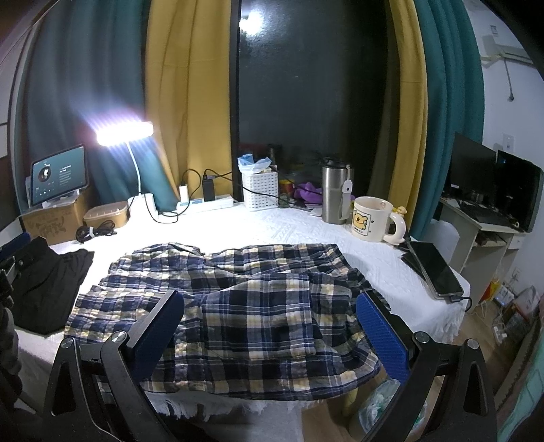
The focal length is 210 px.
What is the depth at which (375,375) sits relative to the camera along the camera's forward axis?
168mm

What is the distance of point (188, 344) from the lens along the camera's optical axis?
0.654ft

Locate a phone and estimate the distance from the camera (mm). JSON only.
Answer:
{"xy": [435, 268], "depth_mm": 310}

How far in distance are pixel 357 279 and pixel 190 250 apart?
0.960 ft

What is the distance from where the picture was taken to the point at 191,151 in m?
0.604

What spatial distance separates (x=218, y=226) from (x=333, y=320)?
41.1cm

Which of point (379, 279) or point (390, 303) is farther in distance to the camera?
point (379, 279)

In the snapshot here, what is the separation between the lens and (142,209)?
0.586 metres

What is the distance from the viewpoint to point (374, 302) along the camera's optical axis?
93 millimetres

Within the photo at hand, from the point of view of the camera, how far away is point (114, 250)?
0.419m

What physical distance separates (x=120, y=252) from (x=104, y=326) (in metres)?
0.263

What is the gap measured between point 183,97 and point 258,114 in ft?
0.846

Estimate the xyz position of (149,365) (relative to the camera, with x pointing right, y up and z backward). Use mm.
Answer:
(-50, -55, -63)

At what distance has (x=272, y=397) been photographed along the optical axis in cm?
17.0

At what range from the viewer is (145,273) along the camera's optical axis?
13.20 inches

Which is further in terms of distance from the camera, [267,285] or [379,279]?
[379,279]

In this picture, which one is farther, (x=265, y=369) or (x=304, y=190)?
(x=304, y=190)

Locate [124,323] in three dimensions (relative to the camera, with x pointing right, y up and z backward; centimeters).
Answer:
(-19.8, -12.4, -21.4)
